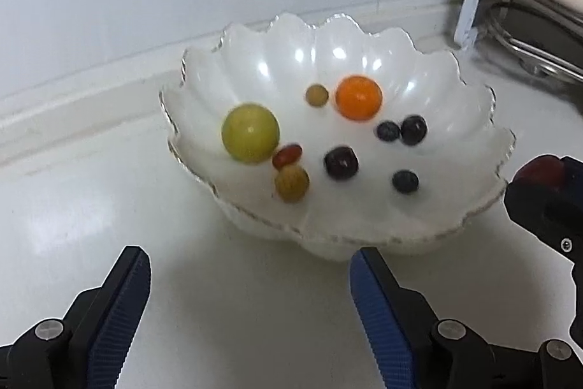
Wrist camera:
0.07 meters of clearance, enough for the orange fruit at pixel (358,95)?
yes
Please tell me whether the green fruit at pixel (248,126) or the white scalloped bowl is farther from the camera.
the white scalloped bowl
How wide is the green fruit at pixel (248,126) where the fingers would close on it?
about 0.046 meters
